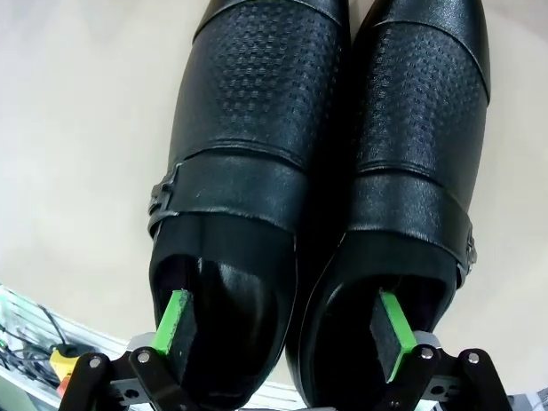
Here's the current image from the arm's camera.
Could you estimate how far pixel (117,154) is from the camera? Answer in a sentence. From the viewpoint of this photo, pixel (117,154) is 0.201 meters away.
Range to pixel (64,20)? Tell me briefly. The camera depth at pixel (64,20) is 0.171 meters.
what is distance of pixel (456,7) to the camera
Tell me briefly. The distance between the lens and pixel (456,7) is 0.114 meters.
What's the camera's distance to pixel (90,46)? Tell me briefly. The distance between the lens and pixel (90,46) is 0.177 meters.
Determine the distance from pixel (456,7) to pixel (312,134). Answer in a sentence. The real-world distance between pixel (456,7) and pixel (312,134) is approximately 0.098 meters.
